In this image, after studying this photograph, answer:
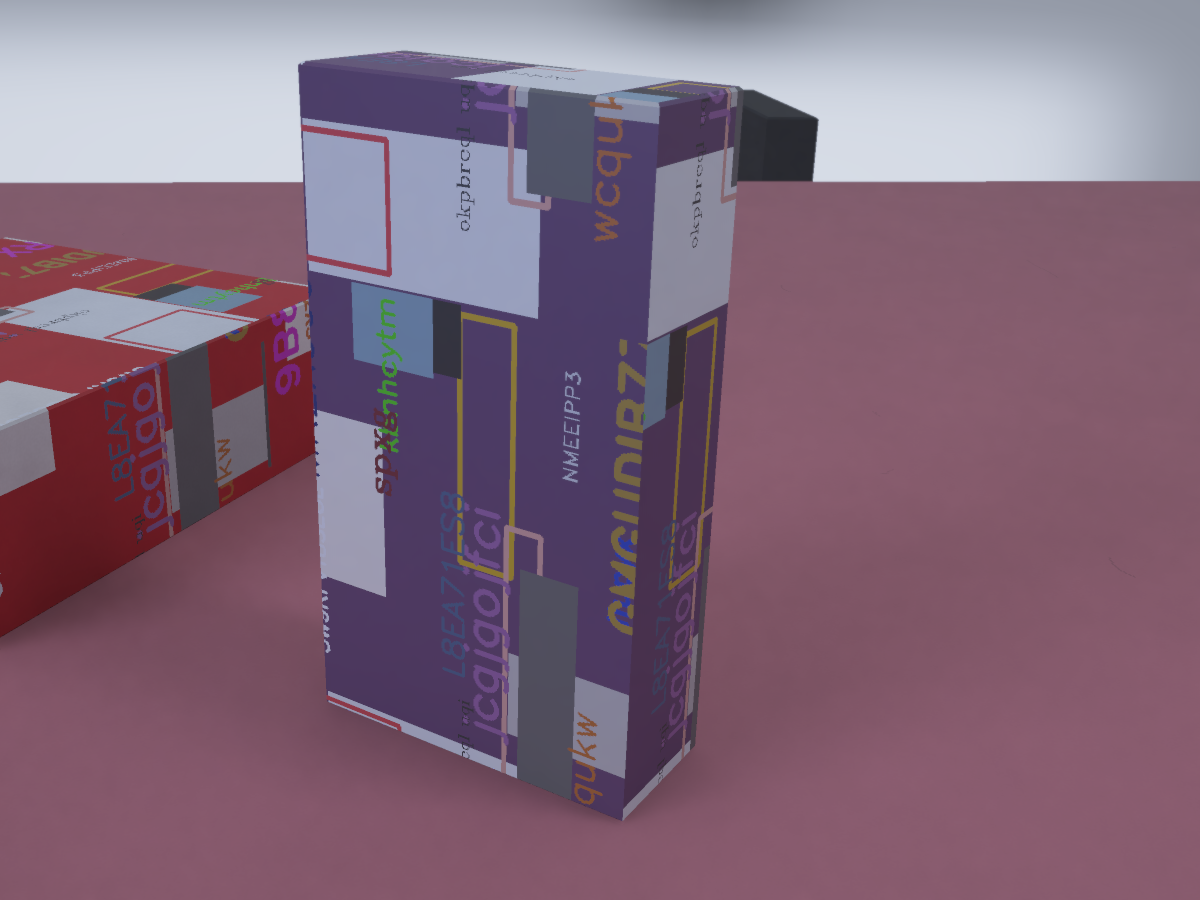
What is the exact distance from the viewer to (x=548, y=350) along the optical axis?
11.53 inches

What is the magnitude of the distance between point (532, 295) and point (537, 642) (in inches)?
3.32

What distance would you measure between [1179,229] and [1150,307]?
0.242 metres

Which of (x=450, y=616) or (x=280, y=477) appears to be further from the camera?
(x=280, y=477)

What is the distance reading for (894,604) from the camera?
0.433 metres

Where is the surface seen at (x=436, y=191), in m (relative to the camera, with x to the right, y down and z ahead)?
(-0.036, -0.056, 0.295)

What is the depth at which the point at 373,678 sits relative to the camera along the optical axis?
1.163 feet

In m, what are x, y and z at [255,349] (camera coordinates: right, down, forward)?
(-0.123, -0.036, 0.482)

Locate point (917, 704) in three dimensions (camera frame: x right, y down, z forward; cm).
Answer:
(8.9, 7.1, 37.8)

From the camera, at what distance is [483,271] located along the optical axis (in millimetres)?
295

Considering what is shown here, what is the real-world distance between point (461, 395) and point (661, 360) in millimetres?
51

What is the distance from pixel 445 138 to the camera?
29.0cm

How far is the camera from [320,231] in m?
0.316

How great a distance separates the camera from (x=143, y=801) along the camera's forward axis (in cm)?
32.5

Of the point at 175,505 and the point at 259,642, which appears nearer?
the point at 259,642

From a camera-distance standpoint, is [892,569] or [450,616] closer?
[450,616]

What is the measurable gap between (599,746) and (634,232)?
0.406 ft

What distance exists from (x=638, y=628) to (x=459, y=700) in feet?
0.196

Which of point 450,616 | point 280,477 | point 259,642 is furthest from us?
point 280,477

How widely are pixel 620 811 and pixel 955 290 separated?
55.0 cm

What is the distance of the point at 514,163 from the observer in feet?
0.927

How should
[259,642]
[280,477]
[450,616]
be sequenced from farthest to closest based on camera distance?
[280,477] → [259,642] → [450,616]

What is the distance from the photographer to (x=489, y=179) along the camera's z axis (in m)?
0.287
